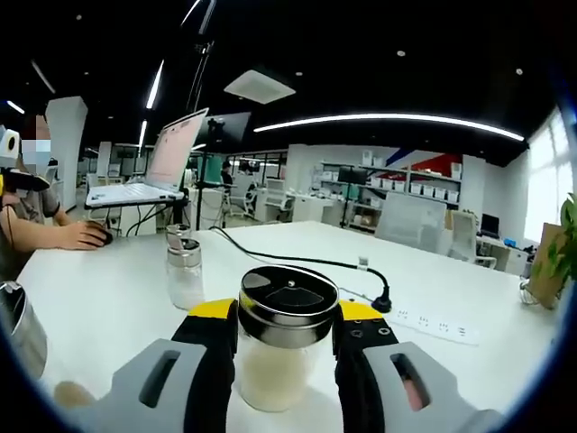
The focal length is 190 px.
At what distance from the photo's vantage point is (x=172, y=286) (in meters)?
0.204

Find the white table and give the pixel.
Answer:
(109, 298)

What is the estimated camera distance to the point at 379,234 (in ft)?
3.895

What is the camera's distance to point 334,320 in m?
0.090

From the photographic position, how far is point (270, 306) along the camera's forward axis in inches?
3.30

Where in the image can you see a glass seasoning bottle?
(282,370)

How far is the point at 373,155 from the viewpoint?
4718mm

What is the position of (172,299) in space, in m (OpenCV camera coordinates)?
(-0.156, 0.114, 0.209)

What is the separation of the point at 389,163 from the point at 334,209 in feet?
7.305

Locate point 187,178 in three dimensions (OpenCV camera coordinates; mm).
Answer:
(-1382, -527, 2391)

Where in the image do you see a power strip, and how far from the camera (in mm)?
(431, 322), 211 mm

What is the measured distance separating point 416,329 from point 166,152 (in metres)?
0.780

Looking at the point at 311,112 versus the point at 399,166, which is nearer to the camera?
the point at 311,112

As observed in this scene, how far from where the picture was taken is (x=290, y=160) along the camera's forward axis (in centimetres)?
579.4

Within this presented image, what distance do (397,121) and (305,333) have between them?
4.975 metres

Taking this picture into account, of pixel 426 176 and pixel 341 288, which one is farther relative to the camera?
pixel 426 176

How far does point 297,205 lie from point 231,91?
8.105 feet

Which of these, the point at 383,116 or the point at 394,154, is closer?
the point at 383,116

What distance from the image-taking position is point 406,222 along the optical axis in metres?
1.069

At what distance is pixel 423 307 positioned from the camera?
0.261 m
